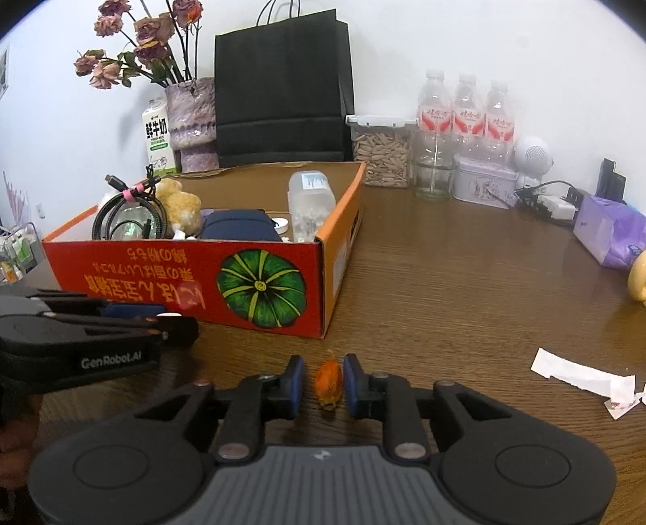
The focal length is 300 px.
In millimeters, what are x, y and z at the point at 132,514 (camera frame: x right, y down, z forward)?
(-32, 37, 31)

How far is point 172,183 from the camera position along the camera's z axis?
1.073ft

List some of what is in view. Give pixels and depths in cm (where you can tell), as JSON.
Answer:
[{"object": "black paper bag", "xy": [283, 81], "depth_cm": 42.6}, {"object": "torn paper scrap", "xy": [577, 374]}, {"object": "wooden table", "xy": [444, 303], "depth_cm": 22.4}]

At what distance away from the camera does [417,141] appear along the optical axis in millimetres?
437

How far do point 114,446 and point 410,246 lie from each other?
0.305 meters

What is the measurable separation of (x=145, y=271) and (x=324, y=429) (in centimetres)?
16.7

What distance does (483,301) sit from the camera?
223 millimetres

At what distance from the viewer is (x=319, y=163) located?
0.342 meters

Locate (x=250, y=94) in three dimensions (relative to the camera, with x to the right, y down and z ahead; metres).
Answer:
(-0.135, -0.361, 0.453)

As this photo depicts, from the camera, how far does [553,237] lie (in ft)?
1.089

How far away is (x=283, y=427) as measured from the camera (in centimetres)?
14.6

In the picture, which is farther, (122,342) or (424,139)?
(424,139)

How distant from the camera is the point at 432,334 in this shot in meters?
0.197

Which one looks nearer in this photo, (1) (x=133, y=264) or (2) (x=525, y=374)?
(2) (x=525, y=374)

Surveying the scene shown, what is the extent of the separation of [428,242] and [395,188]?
0.215 metres

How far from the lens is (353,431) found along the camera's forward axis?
0.466 ft

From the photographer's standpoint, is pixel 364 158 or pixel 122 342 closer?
pixel 122 342

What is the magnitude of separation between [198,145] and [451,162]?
19.40 inches
